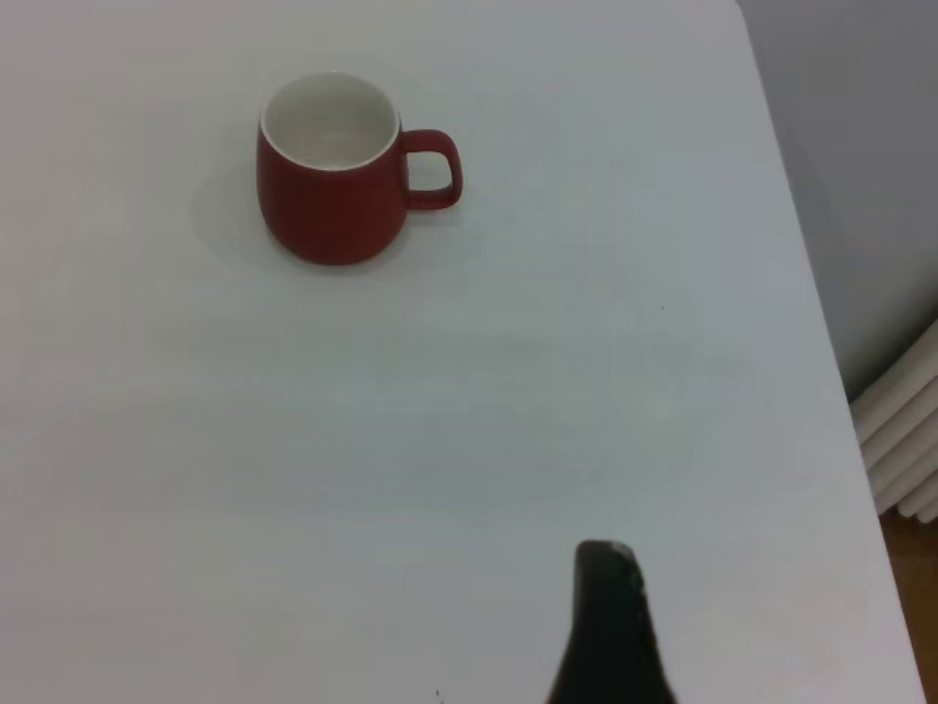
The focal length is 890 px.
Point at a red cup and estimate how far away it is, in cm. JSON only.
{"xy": [334, 176], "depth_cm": 48.5}
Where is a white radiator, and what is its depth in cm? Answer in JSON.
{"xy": [902, 440], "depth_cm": 111.8}
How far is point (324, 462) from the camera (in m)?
0.485
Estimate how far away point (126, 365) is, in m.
0.504
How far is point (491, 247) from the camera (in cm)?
56.8
